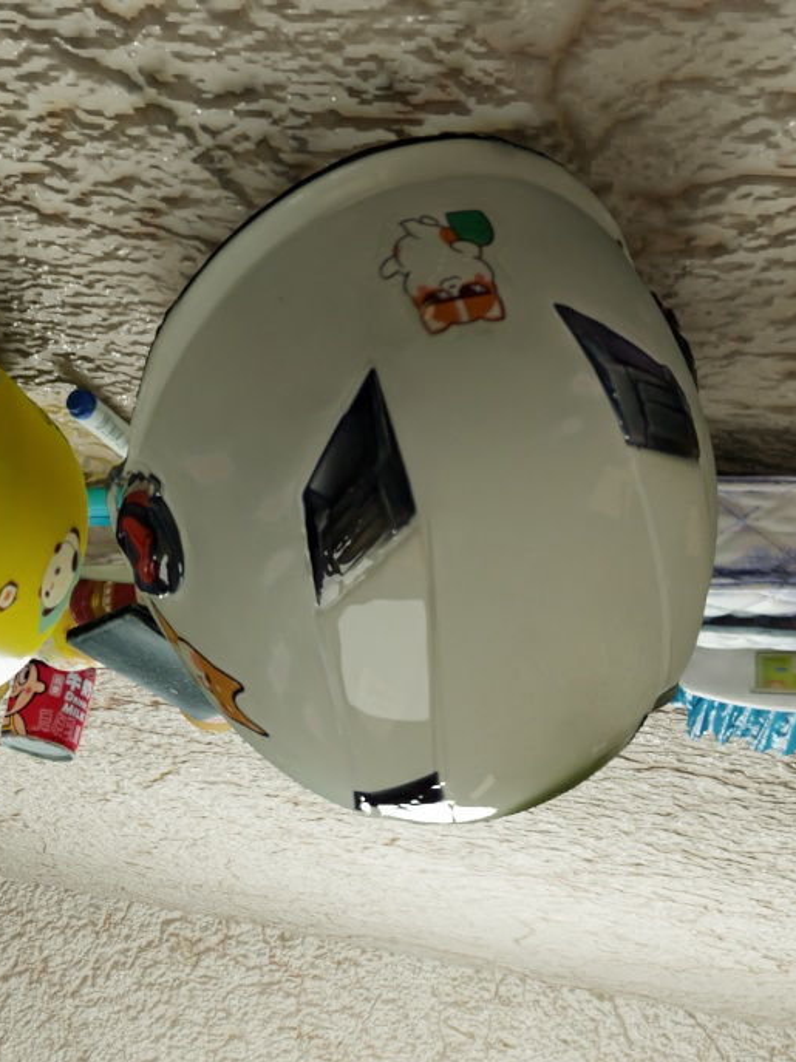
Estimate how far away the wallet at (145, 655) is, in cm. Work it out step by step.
Endpoints: (69, 632), (222, 719)
Physical size ≈ 11.6 cm
Size in the image = √((222 − 69)² + (719 − 632)²) = 176 px
Focal length ≈ 1420 px
Depth = focal length × physical size / size in the image = 1420 × 11.6 / 176 = 93.6 cm
